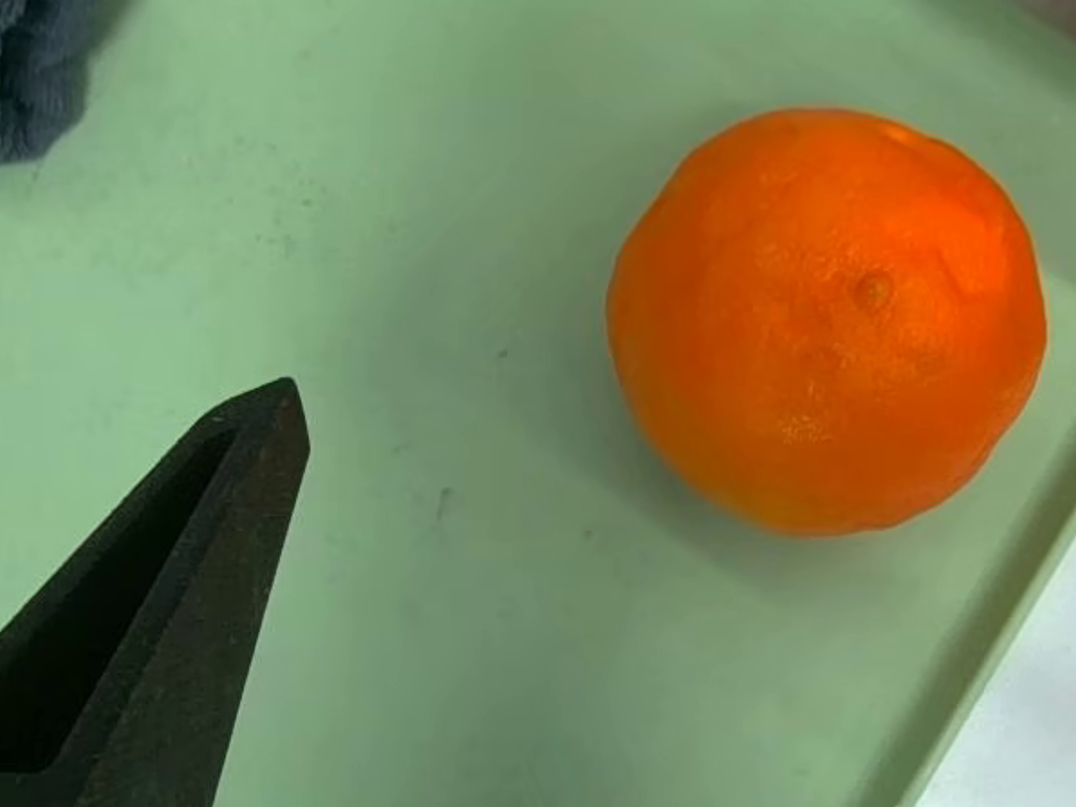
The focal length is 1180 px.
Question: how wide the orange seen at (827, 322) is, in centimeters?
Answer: 7 cm.

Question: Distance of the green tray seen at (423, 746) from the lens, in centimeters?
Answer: 23 cm.

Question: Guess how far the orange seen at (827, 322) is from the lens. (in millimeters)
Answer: 171 mm.

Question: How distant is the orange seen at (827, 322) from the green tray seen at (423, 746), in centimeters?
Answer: 12 cm.

